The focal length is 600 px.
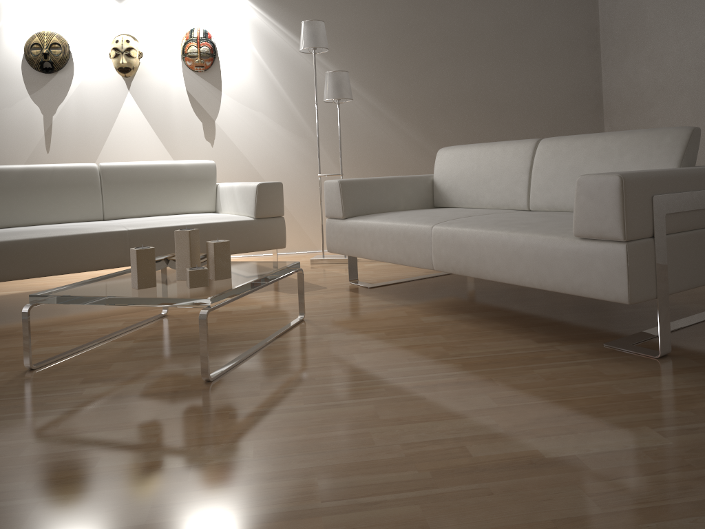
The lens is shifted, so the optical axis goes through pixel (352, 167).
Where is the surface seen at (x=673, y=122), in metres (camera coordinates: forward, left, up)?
(4.19, -2.23, 0.32)

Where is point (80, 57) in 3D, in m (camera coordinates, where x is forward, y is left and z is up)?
(4.48, 2.02, 0.82)

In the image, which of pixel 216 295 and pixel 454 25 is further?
pixel 454 25

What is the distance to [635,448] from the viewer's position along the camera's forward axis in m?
1.29

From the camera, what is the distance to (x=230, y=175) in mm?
4617

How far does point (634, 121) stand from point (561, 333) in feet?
9.77

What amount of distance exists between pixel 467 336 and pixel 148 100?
3253 millimetres

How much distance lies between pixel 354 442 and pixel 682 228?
128 cm

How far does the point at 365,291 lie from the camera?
311 centimetres

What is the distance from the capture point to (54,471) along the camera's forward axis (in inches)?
51.4

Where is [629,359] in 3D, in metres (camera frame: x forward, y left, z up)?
(1.86, -0.86, -0.59)

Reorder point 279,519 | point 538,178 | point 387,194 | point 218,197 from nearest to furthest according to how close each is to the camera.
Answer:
point 279,519 < point 538,178 < point 387,194 < point 218,197

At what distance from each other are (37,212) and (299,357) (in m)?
2.09

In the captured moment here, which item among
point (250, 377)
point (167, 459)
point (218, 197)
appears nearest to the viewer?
point (167, 459)

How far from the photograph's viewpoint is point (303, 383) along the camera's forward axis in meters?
1.78

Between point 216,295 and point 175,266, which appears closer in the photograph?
point 216,295

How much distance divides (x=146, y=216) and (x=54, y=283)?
0.75 metres

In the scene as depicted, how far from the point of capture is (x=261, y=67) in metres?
4.66

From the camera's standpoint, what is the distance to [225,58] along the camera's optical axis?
462 centimetres

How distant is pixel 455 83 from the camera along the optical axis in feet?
16.0

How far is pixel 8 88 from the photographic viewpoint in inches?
173

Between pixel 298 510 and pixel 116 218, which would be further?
pixel 116 218

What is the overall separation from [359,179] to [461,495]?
2.15m
